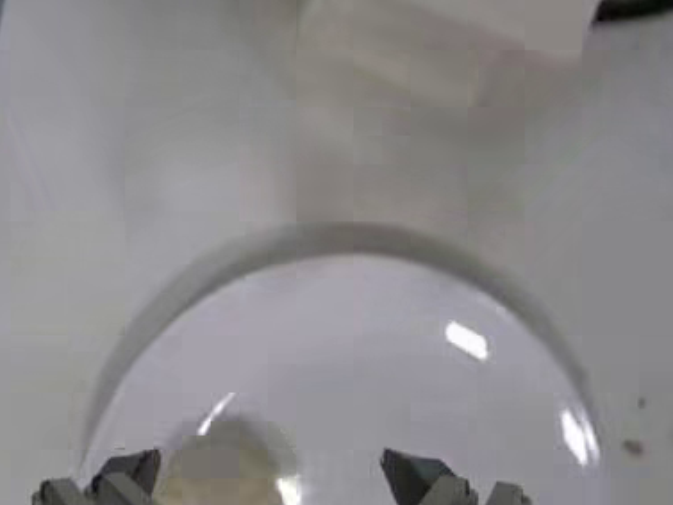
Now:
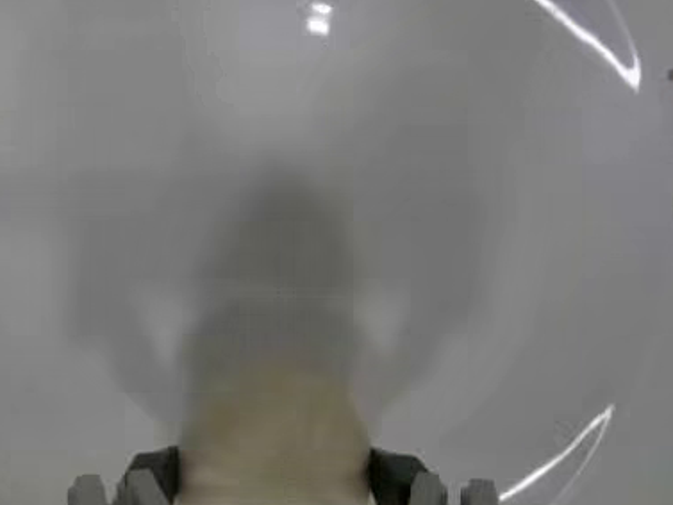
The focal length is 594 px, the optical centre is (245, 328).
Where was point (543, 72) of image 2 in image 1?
[535, 435]
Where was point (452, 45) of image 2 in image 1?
[476, 407]
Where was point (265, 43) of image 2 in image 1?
[351, 389]
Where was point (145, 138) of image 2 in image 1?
[262, 440]
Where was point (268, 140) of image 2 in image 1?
[343, 452]
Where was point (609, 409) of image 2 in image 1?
out of view
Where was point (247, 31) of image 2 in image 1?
[341, 380]
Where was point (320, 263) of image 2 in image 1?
out of view
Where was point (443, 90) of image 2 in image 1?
[466, 435]
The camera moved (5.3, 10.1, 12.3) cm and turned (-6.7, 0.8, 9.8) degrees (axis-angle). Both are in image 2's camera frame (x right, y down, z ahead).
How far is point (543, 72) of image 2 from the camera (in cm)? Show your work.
In image 1: (535, 435)
Lens distortion: small
Without the rotation = (535, 435) rotated by (6.7, -0.8, -9.8) degrees = (530, 315)
Shift in y = 315 − 72 = 243 px
Pixels from centre = 315 − 328 = -13 px
Depth = (focal length × move down − pixels from centre × move ahead) / shift = (594 × 10.1 − (-13) × 12.3) / 243 = (5999.4 − (-159.9)) / 243 = 6159.3 / 243 = 25.3 cm
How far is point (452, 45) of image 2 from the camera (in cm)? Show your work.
In image 1: (476, 407)
Lens distortion: small
Without the rotation = (476, 407) rotated by (6.7, -0.8, -9.8) degrees = (470, 298)
Shift in y = 298 − 45 = 253 px
Pixels from centre = 298 − 328 = -30 px
Depth = (focal length × move down − pixels from centre × move ahead) / shift = (594 × 10.1 − (-30) × 12.3) / 253 = (5999.4 − (-369)) / 253 = 6368.4 / 253 = 25.2 cm
